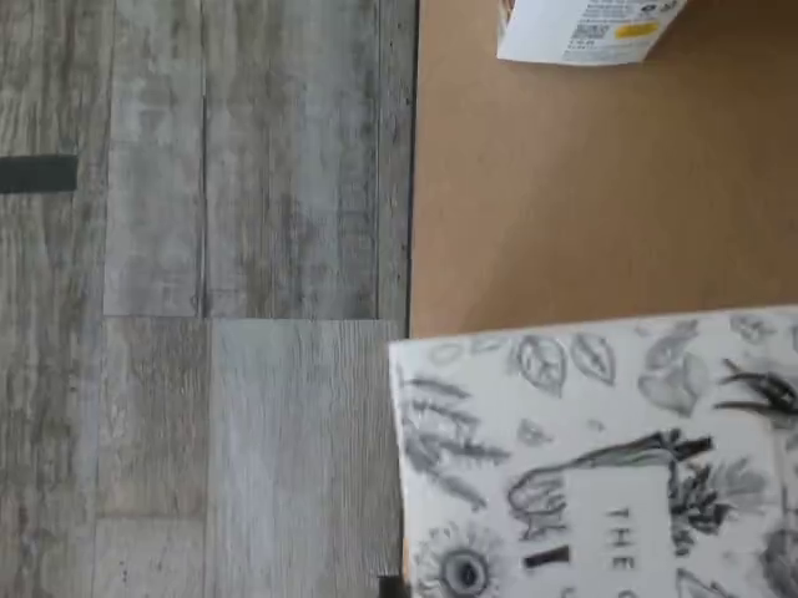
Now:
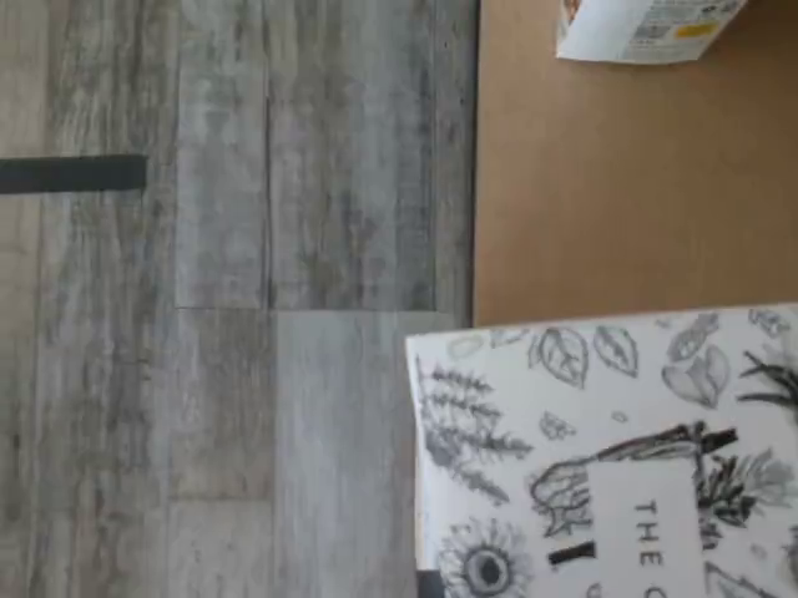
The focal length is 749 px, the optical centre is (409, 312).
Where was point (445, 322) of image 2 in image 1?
[388, 330]
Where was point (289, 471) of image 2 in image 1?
[224, 487]
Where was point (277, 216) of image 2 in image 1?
[213, 219]
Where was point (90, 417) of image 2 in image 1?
[13, 430]
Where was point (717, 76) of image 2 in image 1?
[661, 79]
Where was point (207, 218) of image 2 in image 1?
[140, 221]
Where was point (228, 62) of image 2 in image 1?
[164, 60]
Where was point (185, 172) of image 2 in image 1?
[116, 173]
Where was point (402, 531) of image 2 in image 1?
[341, 549]
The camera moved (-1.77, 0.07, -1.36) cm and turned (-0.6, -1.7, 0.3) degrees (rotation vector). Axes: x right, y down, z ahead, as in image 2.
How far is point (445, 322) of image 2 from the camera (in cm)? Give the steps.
Same point in image 1: (388, 330)
Lens distortion: small
Without the rotation = (388, 330) rotated by (0.6, 1.7, -0.3) degrees = (410, 322)
Shift in x = 410 - 445 = -35 px
Pixels from centre = 410 - 409 = 1 px
Depth = (focal length * move right - pixels from centre * move ahead) / shift = (749 * (-1.77) - 1 * (-1.36)) / (-35) = (-1325.73 - (-1.36)) / (-35) = -1324.37 / (-35) = 37.8 cm
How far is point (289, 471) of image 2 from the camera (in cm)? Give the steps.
Same point in image 1: (224, 487)
Lens distortion: small
Without the rotation = (224, 487) rotated by (0.6, 1.7, -0.3) degrees = (249, 478)
Shift in x = 249 - 289 = -40 px
Pixels from centre = 249 - 409 = -160 px
Depth = (focal length * move right - pixels from centre * move ahead) / shift = (749 * (-1.77) - (-160) * (-1.36)) / (-40) = (-1325.73 - 217.6) / (-40) = -1543.33 / (-40) = 38.6 cm
